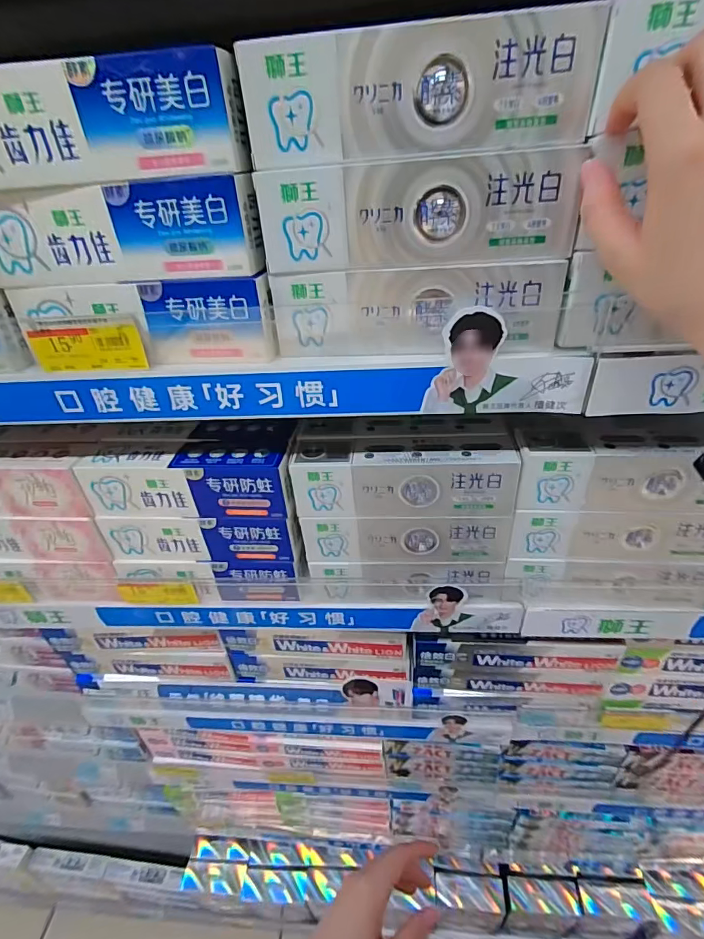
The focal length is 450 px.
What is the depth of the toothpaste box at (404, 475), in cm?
39.6
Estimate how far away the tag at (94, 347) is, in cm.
32.1
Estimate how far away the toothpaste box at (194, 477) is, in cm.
41.6
